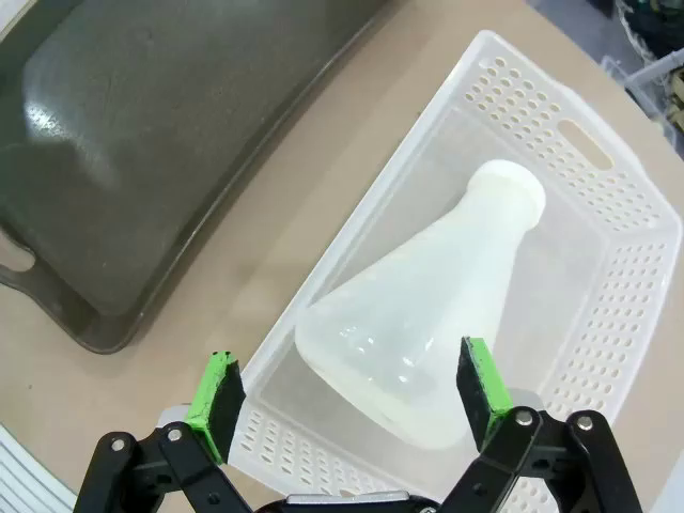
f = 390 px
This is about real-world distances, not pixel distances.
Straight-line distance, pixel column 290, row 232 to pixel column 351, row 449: 15.2cm.
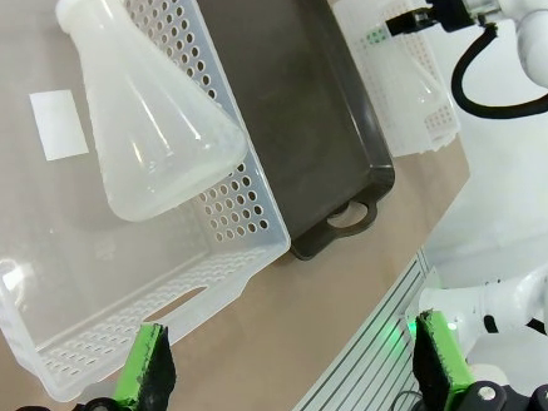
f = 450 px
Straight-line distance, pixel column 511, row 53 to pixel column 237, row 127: 141.5cm.
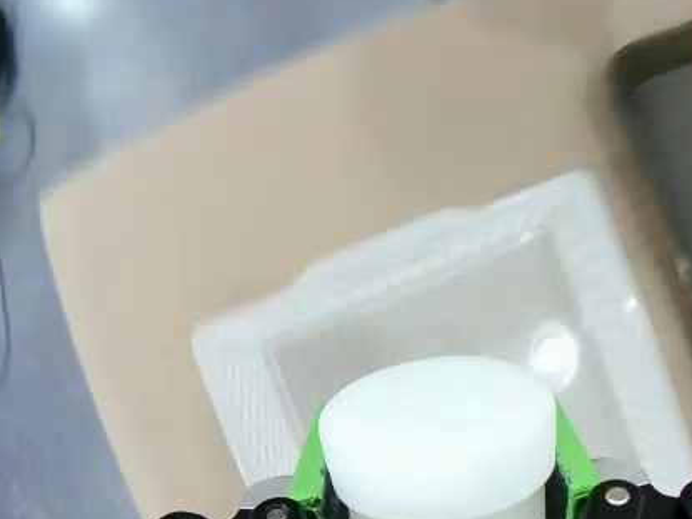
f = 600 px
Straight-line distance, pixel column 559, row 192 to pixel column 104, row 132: 131.5cm.
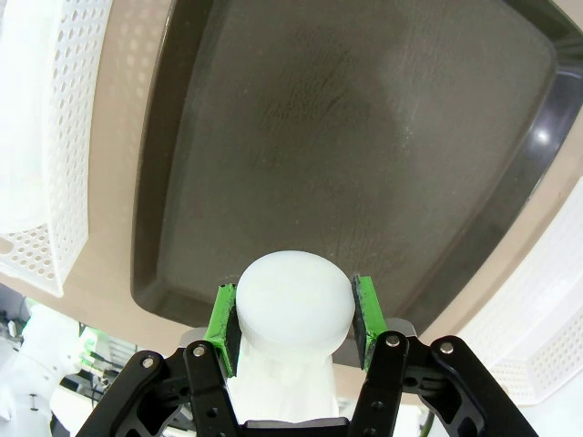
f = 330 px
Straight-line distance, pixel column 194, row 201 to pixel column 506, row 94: 26.1cm.
